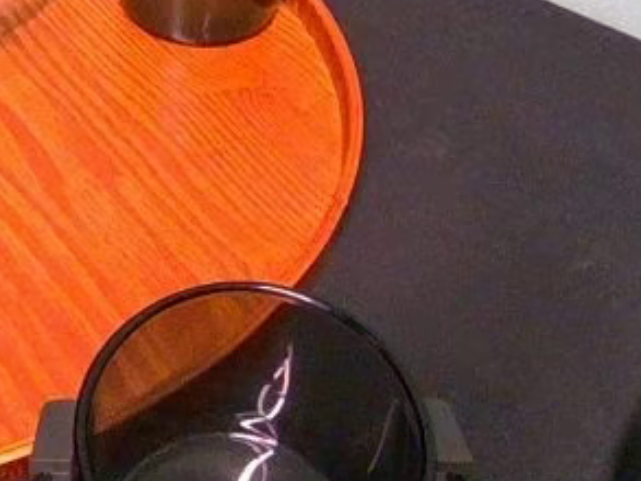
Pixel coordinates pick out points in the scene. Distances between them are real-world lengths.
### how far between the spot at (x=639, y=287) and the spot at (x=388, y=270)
approximately 8.1 cm

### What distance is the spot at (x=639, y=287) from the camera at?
approximately 28.8 cm

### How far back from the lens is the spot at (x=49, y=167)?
approximately 27.3 cm

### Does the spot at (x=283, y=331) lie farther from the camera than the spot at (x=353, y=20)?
no

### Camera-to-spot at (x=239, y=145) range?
approximately 29.5 cm

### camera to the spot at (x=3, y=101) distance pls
approximately 29.1 cm

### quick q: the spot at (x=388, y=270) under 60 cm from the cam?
yes

